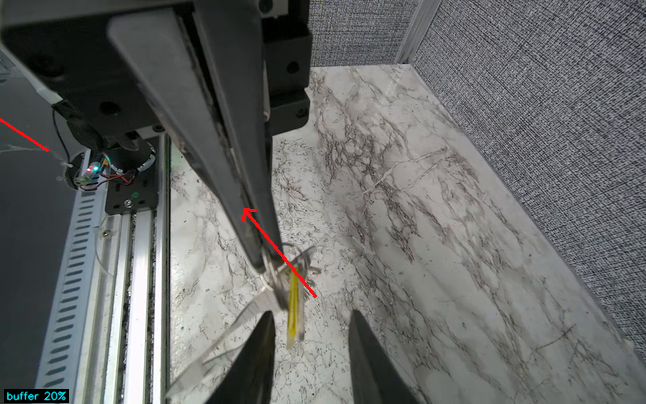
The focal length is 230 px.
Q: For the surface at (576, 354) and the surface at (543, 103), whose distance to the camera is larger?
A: the surface at (543, 103)
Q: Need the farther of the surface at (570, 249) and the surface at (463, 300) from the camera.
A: the surface at (570, 249)
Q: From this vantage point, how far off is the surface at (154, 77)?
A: 0.065 m
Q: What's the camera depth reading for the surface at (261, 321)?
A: 0.085 m
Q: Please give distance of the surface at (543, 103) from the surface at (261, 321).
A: 0.678 m
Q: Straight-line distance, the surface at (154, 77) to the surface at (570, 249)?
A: 0.715 m
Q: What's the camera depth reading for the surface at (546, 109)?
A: 0.474 m
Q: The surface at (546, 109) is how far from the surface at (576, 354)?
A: 0.427 m
